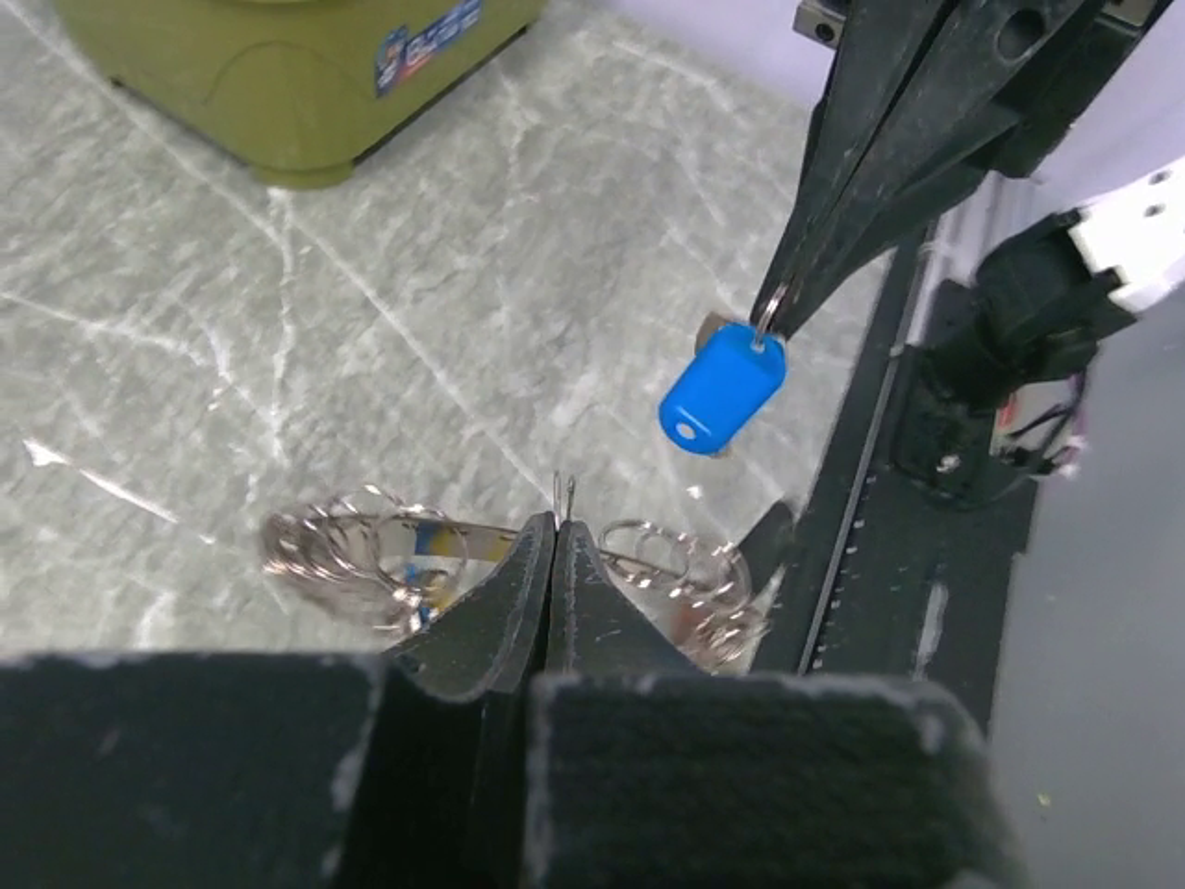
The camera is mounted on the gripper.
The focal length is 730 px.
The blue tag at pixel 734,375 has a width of 21 millimetres.
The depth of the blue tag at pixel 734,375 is 185 millimetres.
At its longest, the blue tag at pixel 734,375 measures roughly 39 millimetres.
